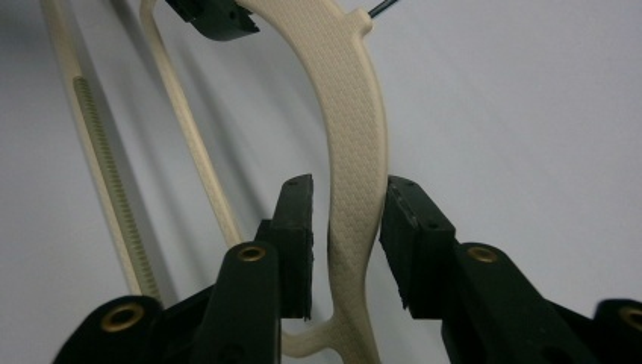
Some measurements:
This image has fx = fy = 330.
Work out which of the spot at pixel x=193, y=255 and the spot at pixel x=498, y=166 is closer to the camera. the spot at pixel x=193, y=255
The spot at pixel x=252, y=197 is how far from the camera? 16.3 cm
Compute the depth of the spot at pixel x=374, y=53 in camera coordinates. 21.0 cm
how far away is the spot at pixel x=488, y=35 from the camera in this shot 23.3 cm
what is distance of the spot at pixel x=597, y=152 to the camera 21.0 cm
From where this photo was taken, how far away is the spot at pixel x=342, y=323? 9.0 cm
